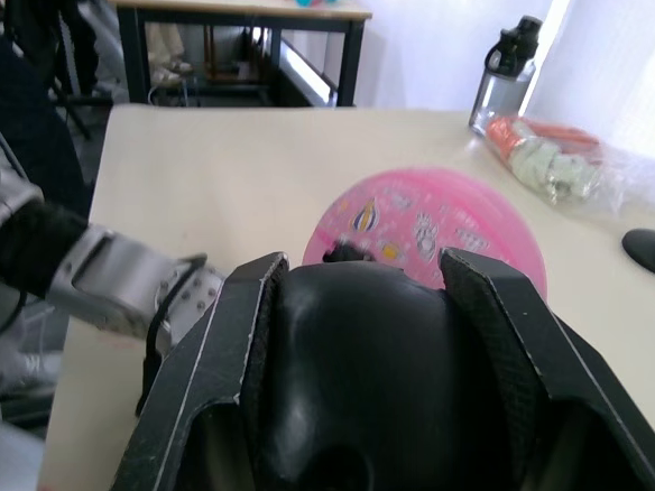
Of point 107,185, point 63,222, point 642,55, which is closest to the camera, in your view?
point 63,222

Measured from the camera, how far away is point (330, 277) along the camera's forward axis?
8.4 cm

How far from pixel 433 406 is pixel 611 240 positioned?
62.8 cm

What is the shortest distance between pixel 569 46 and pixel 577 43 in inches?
0.66

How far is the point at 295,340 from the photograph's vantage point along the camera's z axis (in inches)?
2.84

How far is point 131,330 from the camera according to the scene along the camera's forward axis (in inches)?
11.47

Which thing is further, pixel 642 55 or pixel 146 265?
pixel 642 55

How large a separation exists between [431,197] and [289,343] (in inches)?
8.83

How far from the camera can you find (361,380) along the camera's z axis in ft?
0.221

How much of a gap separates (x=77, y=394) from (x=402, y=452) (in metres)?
0.330

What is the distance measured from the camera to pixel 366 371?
0.224 ft

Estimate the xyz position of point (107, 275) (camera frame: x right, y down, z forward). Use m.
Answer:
(-0.146, 0.020, 0.284)

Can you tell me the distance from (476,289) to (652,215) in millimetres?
726

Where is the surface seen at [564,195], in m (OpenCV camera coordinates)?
(0.338, -0.071, 0.619)

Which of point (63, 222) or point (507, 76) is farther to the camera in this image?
point (507, 76)

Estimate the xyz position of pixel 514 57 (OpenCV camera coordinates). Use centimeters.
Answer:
(32.1, -32.3, 74.0)

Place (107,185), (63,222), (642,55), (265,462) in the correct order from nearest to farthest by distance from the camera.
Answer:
(265,462), (63,222), (107,185), (642,55)

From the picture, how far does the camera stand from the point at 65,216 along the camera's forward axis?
28.6 cm

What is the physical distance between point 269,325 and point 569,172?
65.9cm

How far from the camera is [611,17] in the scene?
77.2 centimetres

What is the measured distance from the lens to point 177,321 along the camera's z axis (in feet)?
0.917

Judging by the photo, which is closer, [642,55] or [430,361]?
[430,361]

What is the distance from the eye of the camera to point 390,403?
0.066 meters
